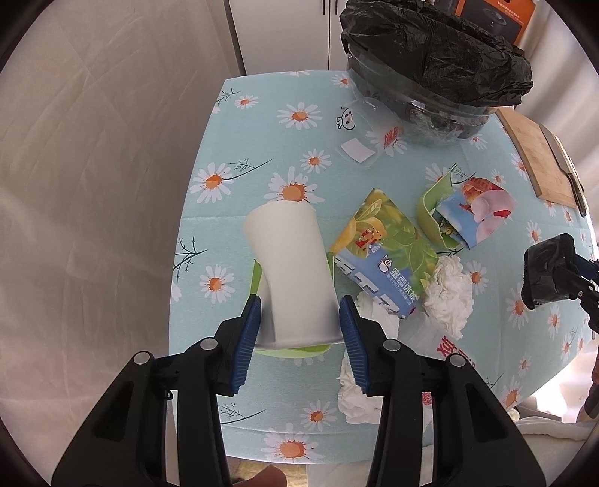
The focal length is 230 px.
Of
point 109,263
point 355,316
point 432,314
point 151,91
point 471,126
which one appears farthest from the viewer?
point 151,91

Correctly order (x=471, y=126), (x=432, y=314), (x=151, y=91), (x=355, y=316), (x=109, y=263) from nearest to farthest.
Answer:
(x=355, y=316)
(x=432, y=314)
(x=471, y=126)
(x=109, y=263)
(x=151, y=91)

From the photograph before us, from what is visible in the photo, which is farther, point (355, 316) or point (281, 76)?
point (281, 76)

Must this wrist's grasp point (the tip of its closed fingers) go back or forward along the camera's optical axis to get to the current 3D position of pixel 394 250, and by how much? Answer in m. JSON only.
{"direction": "forward", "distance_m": 0.068}

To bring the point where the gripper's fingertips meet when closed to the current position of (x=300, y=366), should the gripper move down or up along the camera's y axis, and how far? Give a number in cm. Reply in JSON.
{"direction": "down", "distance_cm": 8.5}

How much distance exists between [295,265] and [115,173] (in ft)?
1.424

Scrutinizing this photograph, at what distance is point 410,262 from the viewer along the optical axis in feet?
0.639

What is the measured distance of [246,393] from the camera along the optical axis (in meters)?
0.196

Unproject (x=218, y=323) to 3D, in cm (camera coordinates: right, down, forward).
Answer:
(-8.4, 8.3, 22.0)

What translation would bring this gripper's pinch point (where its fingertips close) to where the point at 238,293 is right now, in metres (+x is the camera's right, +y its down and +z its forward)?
(-0.062, 0.017, 0.098)

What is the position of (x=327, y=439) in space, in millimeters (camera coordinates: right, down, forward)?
(30, 204, 175)

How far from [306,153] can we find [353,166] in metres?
0.062

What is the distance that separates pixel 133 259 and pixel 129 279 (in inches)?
1.76

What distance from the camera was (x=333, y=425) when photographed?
18.0 cm

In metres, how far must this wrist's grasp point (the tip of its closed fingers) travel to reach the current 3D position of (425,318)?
0.114

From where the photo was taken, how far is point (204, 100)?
2.149 feet

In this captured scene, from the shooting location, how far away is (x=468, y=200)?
20.7cm

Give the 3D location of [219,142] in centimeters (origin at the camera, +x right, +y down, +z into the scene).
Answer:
(-11.3, -14.5, 29.4)

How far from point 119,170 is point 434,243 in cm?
53.7

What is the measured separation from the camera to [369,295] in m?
0.188

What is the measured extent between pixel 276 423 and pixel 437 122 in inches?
15.08

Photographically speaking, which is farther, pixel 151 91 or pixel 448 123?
pixel 151 91

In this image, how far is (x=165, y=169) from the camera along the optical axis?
1.646ft

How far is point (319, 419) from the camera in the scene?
0.184 meters

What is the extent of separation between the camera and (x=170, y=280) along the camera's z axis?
53.8 cm

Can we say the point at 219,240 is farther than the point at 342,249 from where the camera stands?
Yes

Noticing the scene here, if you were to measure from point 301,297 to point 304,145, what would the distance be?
0.744ft
